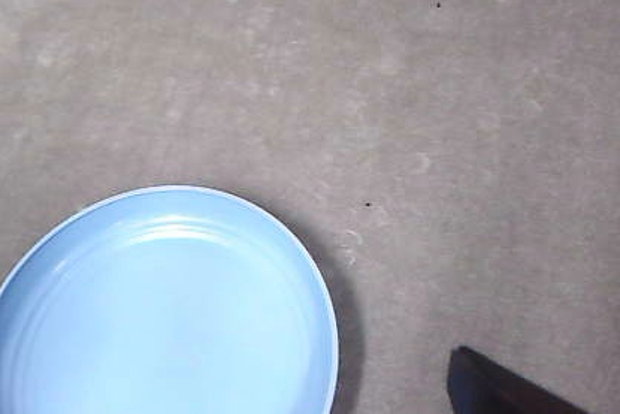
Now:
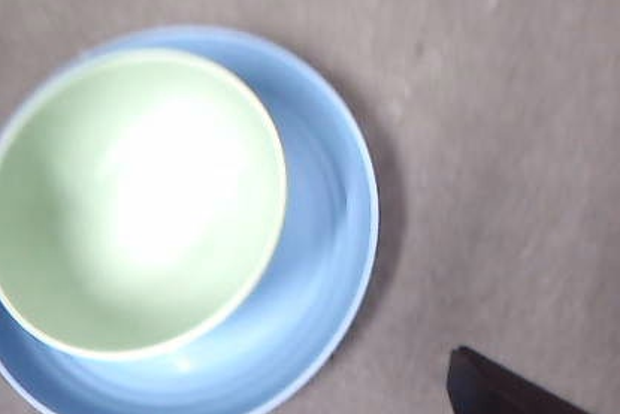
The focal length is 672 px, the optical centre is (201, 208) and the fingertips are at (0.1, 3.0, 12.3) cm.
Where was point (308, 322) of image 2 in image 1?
out of view
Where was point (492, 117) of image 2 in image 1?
[431, 261]
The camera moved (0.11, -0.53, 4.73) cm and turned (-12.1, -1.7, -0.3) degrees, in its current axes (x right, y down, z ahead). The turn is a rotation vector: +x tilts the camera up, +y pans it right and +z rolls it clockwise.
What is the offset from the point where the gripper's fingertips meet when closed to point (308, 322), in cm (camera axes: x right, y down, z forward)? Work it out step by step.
Match in image 1: out of view, so can't triangulate
Estimated depth ≈ 29.3 cm
Right of the camera = (x − centre x) × depth ÷ focal length = (308 − 201) × 29.3 ÷ 672 = 4.7 cm
Down from the camera = (y − centre y) × depth ÷ focal length = (322 − 208) × 29.3 ÷ 672 = 5.0 cm
From the fingertips = (right, down, depth) − fingertips = (4.7, 5.0, 29.3) − (0.1, 3.0, 12.3) = (4.6, 2.0, 17.0) cm
Between the fingers? no
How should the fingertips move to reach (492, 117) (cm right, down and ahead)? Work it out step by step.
Match in image 1: (431, 261)
Lens distortion: small
With the camera's turn undone = (431, 261) rotated by (12.1, 1.7, 0.3) degrees = (455, 120)
Disparity in x = 455 − 492 = -37 px
Pixels from centre = 455 − 201 = 254 px
Depth = (focal length × move right − pixels from centre × move ahead) ÷ disparity = (672 × 0.11 − 254 × 4.73) ÷ (-37) = (73.92 − 1201.42) ÷ (-37) = -1127.5 ÷ (-37) = 30.5 cm
Right of the camera = (x − centre x) × depth ÷ focal length = (492 − 201) × 30.5 ÷ 672 = 13.2 cm
Down from the camera = (y − centre y) × depth ÷ focal length = (117 − 208) × 30.5 ÷ 672 = -4.1 cm
From the fingertips = (right, down, depth) − fingertips = (13.2, -4.1, 30.5) − (0.1, 3.0, 12.3) = (13.1, -7.1, 18.2) cm
Between the fingers? no
